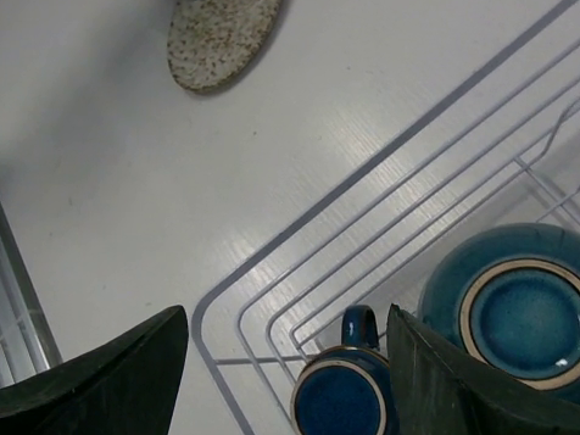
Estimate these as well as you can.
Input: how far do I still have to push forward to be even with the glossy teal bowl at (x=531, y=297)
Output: About 1.9in
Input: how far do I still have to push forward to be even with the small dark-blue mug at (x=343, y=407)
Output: About 0.6in
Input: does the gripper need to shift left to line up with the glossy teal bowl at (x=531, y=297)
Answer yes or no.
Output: No
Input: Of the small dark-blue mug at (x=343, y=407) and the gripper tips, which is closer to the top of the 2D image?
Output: The gripper tips
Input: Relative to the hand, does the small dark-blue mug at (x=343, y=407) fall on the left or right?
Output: Right
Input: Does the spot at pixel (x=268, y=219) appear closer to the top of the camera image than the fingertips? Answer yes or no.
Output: Yes
